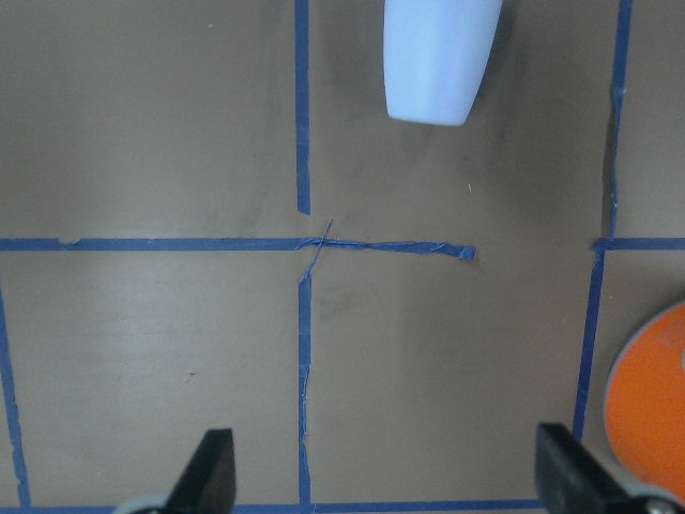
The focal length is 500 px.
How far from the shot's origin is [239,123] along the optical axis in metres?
0.372

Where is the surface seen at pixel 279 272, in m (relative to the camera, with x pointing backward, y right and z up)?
(-0.394, -0.051, -0.011)

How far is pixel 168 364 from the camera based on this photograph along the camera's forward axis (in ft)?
1.333

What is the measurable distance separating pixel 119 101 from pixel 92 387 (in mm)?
230

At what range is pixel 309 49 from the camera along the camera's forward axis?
364mm

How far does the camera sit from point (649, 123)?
1.249 feet

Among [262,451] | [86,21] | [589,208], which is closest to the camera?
[86,21]

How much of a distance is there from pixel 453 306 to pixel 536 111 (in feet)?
0.537

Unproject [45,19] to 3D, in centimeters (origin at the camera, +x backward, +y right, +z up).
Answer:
(-35.4, -21.4, 17.1)

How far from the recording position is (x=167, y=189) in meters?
0.379

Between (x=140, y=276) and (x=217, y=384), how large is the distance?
10.8 centimetres

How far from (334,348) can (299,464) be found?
0.109m

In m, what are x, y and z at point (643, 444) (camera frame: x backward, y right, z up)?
(-0.364, 0.221, -0.137)

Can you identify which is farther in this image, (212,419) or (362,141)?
(212,419)

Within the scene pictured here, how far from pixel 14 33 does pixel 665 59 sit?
480 mm

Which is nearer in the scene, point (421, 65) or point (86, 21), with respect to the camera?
point (421, 65)

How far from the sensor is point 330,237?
39.0cm

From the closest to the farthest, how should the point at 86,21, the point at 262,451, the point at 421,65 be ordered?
1. the point at 421,65
2. the point at 86,21
3. the point at 262,451

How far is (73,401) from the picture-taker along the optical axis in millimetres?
410

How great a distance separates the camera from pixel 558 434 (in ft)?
0.445

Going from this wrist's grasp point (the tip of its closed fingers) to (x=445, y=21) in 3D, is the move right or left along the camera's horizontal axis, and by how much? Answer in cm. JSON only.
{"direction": "right", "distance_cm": 4.9}

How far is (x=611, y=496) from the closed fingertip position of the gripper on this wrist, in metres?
0.070

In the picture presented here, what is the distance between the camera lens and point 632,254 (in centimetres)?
40.0

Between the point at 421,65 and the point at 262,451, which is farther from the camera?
the point at 262,451

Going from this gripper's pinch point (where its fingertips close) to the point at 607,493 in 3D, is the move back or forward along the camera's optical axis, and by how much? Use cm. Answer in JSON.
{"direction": "back", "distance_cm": 5.1}

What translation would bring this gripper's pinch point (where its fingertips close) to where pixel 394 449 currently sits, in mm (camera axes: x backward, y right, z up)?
(-267, 31, -106)

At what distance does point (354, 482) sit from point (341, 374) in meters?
0.101
